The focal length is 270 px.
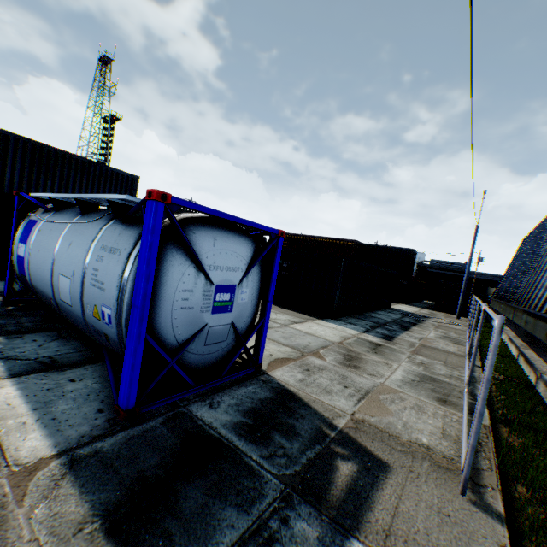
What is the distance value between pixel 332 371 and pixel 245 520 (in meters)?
4.35

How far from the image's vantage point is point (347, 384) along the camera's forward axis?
19.5 feet

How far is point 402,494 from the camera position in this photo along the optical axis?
3160mm

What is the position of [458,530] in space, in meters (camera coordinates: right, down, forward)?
(1.91, 2.65, 2.82)

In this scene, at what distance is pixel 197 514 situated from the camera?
2504 mm

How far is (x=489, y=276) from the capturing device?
61.2 metres

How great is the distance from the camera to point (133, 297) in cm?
360

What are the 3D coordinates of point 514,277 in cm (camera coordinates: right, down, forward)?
(2352, 37, 2664)

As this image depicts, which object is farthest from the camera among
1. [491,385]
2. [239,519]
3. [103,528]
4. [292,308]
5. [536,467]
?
[292,308]

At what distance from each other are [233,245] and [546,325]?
14.0 metres

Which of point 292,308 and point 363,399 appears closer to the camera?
point 363,399

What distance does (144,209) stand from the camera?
3.75 metres

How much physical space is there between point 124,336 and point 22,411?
142cm

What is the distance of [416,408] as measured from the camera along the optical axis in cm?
539

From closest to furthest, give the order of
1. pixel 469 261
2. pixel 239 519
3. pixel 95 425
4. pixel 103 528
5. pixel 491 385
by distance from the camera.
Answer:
pixel 103 528 → pixel 239 519 → pixel 95 425 → pixel 491 385 → pixel 469 261

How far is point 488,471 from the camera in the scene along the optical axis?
384 centimetres

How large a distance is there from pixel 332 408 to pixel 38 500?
13.0 feet

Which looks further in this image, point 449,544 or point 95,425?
point 95,425

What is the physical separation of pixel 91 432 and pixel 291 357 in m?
4.54

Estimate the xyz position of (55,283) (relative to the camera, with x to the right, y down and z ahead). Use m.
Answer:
(-4.26, 0.19, 5.35)

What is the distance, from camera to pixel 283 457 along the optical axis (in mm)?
3416

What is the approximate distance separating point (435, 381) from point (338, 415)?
3.95 meters
